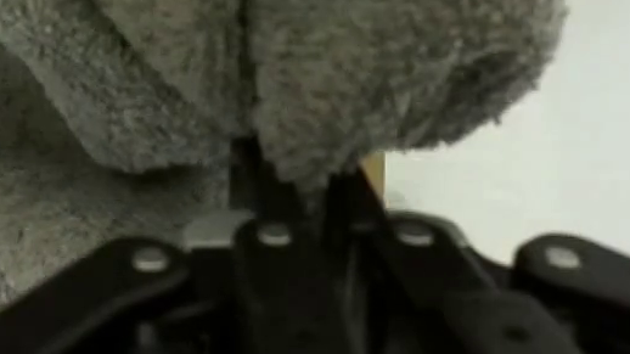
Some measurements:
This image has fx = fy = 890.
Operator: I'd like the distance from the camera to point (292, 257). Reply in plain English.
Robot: From the viewpoint of this photo, point (292, 257) is 11.9 cm away.
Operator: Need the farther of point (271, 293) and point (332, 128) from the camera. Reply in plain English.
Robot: Of point (271, 293) and point (332, 128), the one sitting further away is point (332, 128).
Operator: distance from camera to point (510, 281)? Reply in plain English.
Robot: From the lens, point (510, 281) is about 13.2 cm away.
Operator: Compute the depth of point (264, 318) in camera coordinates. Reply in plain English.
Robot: From the look of it, point (264, 318) is 10.4 cm from the camera.
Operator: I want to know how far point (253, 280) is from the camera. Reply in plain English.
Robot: The camera depth at point (253, 280) is 11.6 cm.
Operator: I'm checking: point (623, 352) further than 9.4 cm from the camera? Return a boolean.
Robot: True
